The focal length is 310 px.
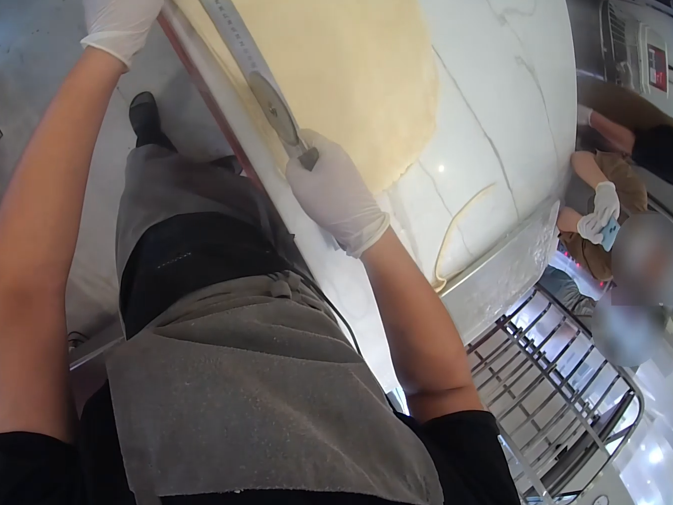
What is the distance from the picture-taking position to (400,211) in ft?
1.711

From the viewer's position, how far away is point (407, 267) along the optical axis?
30.0 cm

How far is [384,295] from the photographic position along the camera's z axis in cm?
32.1

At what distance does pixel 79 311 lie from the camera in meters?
1.073

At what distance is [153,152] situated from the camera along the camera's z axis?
54.8 centimetres

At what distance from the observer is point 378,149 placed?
42.3 cm

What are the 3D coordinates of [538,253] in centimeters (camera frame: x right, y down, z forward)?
(72.2, -0.4, 91.0)

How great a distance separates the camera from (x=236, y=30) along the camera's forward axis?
0.839 ft

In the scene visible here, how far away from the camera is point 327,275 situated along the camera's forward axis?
531 millimetres

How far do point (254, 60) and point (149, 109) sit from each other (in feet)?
3.085

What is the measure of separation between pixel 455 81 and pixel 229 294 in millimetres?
478

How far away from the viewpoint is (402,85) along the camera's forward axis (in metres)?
0.379

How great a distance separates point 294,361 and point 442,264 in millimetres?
507

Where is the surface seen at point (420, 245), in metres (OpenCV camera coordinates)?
(0.168, -0.015, 0.592)

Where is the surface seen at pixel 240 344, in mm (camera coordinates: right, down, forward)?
(-82, 80, 248)

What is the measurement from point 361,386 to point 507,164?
2.003 feet

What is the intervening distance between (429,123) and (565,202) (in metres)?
0.827
